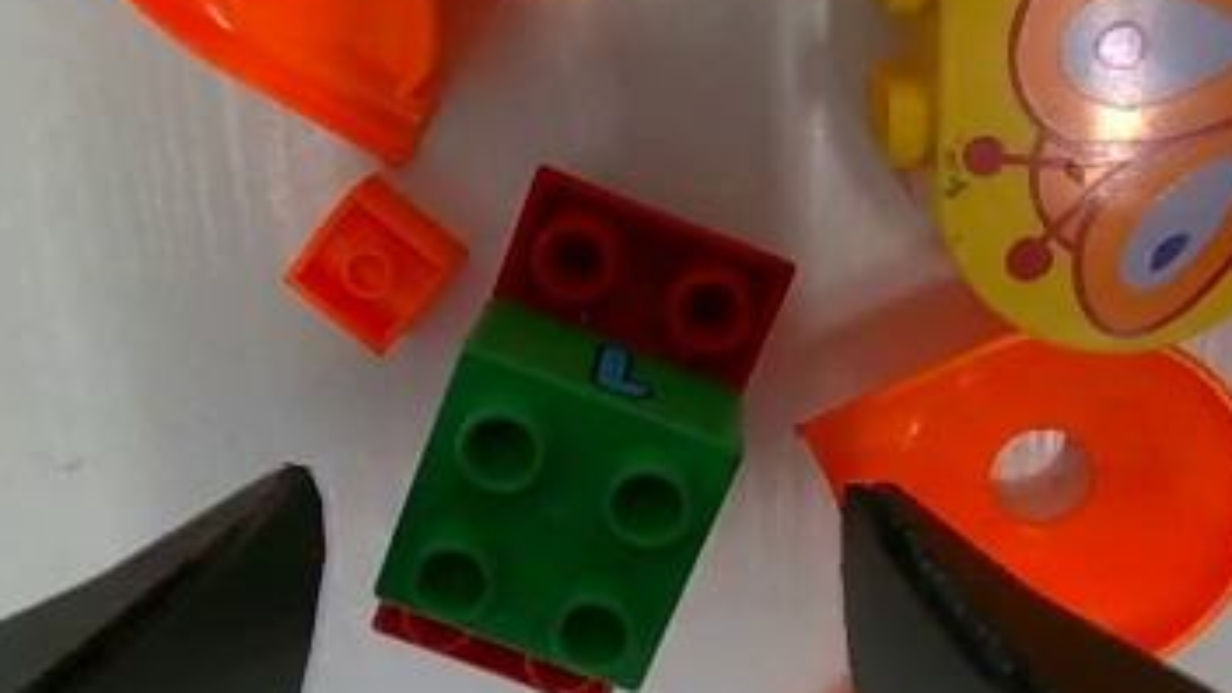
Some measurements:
Q1. I'm about to grab the green square brick at pixel column 568, row 498. How wide is it in metres?
A1. 0.030 meters.

Q2. what is distance of the green square brick at pixel column 568, row 498 to the camera
I need it in metres.
A2. 0.144 meters.

Q3. Give me the depth of the dark red plastic brick at pixel column 642, row 278. I need it in metres.
A3. 0.156 meters.

